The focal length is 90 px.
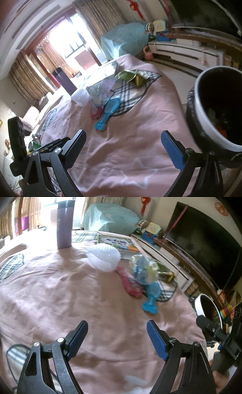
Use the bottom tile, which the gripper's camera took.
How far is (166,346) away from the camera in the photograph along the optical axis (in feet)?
0.207

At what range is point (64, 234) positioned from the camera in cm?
24.3

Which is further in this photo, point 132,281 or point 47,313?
point 132,281

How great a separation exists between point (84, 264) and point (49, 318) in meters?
0.167

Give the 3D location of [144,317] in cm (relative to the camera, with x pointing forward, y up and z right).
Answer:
(17.9, -4.1, 5.6)

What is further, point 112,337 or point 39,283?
point 39,283

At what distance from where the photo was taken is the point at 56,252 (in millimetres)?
253

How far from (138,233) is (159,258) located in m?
0.679

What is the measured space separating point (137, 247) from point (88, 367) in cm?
49.1

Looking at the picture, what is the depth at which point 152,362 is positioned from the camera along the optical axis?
0.401 ft

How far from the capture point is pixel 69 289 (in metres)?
0.179

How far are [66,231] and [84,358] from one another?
14.80 inches

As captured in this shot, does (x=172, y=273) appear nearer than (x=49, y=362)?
No

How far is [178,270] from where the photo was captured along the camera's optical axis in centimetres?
91.0

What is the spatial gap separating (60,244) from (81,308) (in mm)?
282

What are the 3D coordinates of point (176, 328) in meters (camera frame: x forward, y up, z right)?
(0.178, -0.074, 0.143)

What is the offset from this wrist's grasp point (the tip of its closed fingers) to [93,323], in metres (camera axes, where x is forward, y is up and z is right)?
(0.020, -0.011, -0.039)

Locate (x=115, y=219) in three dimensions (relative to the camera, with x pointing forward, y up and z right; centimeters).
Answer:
(115.1, 125.5, -1.3)

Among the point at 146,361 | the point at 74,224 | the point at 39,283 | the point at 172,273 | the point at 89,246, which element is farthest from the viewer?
the point at 74,224

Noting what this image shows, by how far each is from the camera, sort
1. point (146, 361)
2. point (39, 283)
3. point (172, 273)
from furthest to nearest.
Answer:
point (172, 273) > point (39, 283) > point (146, 361)

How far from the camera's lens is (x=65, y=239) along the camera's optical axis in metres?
0.261

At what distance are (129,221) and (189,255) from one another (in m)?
1.102

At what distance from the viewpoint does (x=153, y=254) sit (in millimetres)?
1130

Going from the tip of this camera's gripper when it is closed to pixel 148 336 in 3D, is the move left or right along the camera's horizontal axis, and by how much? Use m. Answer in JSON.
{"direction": "right", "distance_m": 0.060}

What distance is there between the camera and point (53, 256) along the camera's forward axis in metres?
0.235

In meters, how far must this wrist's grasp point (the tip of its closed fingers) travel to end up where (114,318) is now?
0.035

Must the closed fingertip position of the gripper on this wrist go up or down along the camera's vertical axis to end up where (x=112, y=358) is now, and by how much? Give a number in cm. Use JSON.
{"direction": "down", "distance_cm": 5.9}
